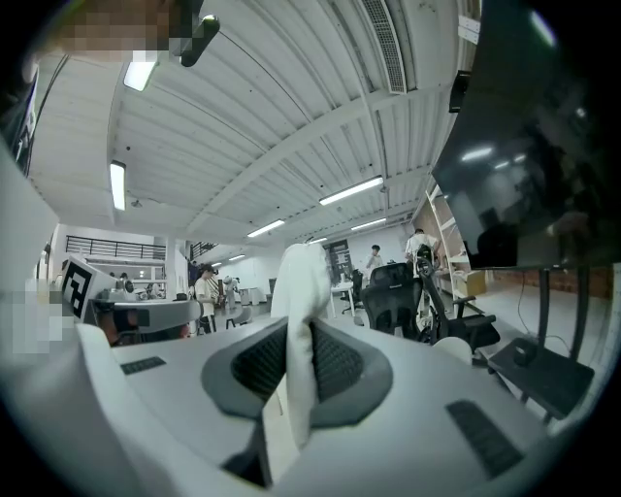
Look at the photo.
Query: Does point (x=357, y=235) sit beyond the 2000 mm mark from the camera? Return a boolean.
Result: true
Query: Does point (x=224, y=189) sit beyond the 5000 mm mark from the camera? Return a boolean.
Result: false
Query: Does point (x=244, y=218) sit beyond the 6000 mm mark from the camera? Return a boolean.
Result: false
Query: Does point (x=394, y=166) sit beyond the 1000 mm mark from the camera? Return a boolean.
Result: true
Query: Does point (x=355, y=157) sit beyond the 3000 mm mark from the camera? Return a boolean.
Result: false
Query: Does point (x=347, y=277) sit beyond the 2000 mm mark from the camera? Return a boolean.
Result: true
